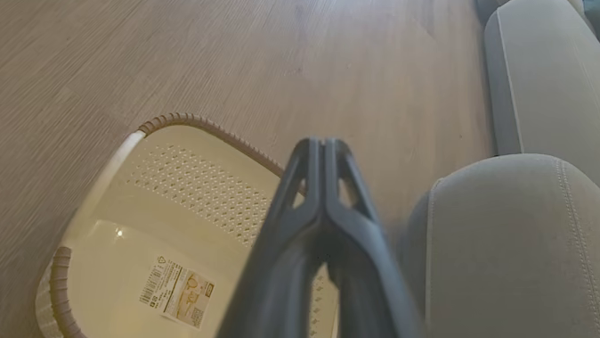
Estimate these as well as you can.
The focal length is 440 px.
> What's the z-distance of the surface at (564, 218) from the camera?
58.6 cm
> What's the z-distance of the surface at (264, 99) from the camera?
75.1 cm
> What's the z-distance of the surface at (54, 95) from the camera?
52.5 cm
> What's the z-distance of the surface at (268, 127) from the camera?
73.7 cm
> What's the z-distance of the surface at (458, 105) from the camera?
130.1 cm
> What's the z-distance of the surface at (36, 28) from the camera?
53.4 cm
